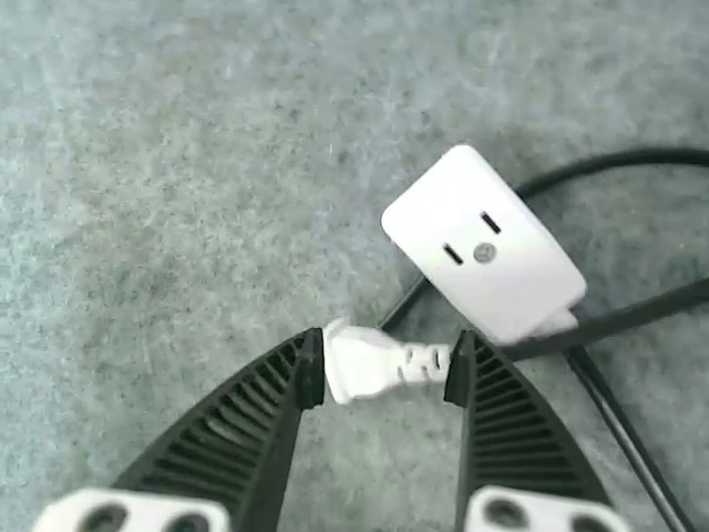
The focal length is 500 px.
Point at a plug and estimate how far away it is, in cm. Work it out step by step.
Position in the image: (459, 222)
Endpoints: (419, 179), (548, 318)
Span in pixels = √((548 − 419)² + (318 − 179)²) = 190 px
True span ≈ 4.8 cm
Distance = focal length × true span ÷ span in pixels = 500 × 4.8 ÷ 190 = 12.6 cm
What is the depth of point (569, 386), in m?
0.139
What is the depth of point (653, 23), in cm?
13.6
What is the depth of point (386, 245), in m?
0.159
